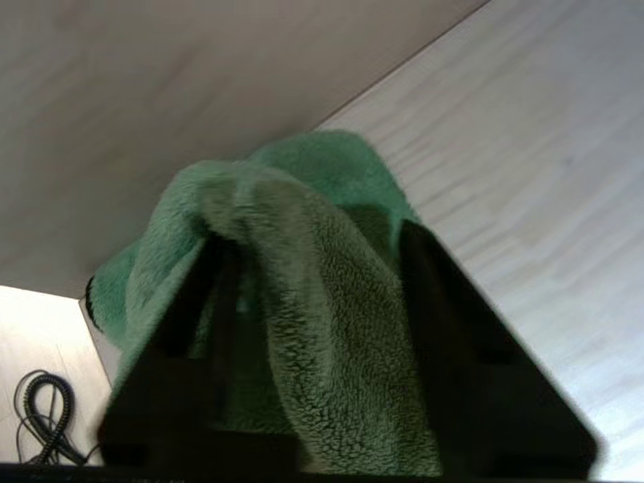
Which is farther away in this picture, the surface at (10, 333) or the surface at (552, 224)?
the surface at (10, 333)
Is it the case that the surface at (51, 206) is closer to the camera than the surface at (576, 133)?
yes
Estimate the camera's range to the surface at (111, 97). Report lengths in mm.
145 millimetres
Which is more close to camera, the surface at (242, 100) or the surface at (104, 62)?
the surface at (104, 62)
